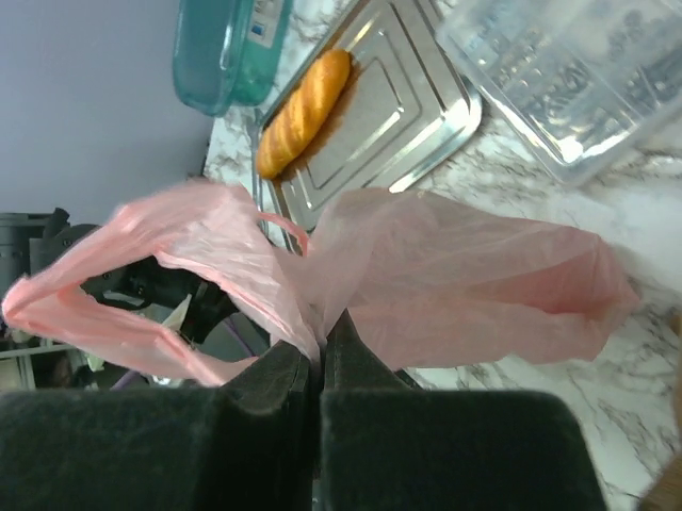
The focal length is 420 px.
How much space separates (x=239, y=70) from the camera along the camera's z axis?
610mm

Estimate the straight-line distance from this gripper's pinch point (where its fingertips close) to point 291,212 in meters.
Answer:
0.51

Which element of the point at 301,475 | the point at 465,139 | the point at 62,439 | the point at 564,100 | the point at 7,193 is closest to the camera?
the point at 62,439

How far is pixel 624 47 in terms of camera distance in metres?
0.32

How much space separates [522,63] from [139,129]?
0.70m

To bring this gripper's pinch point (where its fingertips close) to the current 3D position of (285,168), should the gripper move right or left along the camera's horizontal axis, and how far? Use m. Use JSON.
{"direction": "left", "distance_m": 0.085}

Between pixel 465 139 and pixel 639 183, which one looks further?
pixel 465 139

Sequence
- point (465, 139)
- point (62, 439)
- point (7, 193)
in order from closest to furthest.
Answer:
point (62, 439), point (465, 139), point (7, 193)

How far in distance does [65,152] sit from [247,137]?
33.4 cm

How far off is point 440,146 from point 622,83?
0.17 metres

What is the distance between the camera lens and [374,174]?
0.52 meters

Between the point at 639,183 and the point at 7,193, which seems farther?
the point at 7,193

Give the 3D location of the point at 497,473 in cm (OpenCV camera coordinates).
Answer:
(1.1, 1.6, 3.0)

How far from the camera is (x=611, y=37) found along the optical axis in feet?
1.06

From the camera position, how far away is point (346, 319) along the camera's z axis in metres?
0.12

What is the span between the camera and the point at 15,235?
0.36 metres

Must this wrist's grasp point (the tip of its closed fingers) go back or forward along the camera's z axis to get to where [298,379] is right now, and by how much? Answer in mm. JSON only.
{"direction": "back", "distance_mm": 68}

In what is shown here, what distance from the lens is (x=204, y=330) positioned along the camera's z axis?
427mm

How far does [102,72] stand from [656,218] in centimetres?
82.1

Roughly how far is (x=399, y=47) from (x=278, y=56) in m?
0.24

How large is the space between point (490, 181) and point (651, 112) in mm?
136

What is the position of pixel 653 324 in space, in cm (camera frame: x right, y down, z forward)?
(23.5, 5.0, 31.3)

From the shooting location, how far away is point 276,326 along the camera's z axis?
0.11 meters

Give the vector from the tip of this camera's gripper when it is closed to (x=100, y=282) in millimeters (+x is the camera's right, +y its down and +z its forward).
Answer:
(-187, 0, 180)

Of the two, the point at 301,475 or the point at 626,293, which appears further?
the point at 626,293

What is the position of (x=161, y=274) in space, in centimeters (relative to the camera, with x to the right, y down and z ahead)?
(-17.7, 1.6, 40.4)

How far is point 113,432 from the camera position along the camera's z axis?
3.2 centimetres
